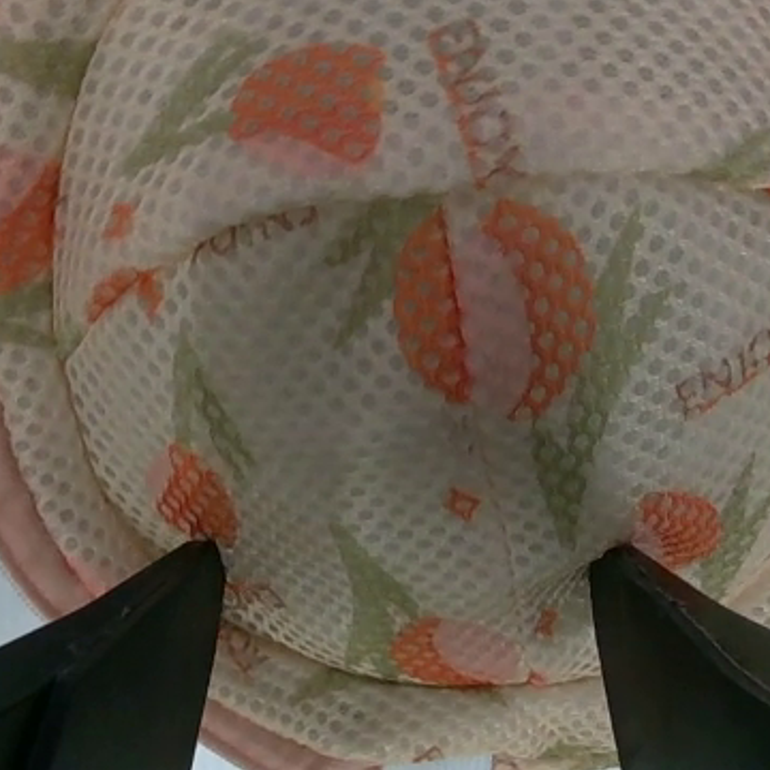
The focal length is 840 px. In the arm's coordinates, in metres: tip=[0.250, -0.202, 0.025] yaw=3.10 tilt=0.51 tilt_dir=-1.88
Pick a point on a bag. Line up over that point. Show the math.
Bag: pixel (422, 272)
Going straight down, the gripper lands at: (403, 562)
Gap right in the picture: about 0.002 m
Gap up in the picture: about 0.053 m
Picture right, in the arm's axes = (cos(yaw), sin(yaw)) = (cos(3.10), sin(3.10)) = (-0.999, 0.042)
Picture up, in the arm's axes = (-sin(yaw), cos(yaw)) = (-0.042, -0.999)
Move = gap right * picture right + gap up * picture up = 0.002 * (-0.999, 0.042) + 0.053 * (-0.042, -0.999) = (-0.004, -0.053) m
Target = tip + move = (0.250, -0.202) + (-0.004, -0.053) = (0.246, -0.255) m
Distance to move = sqrt((-0.004)^2 + (-0.053)^2) = 0.053 m
Lined up before moving (within 0.02 m)? 0.053 >= 0.02, so no
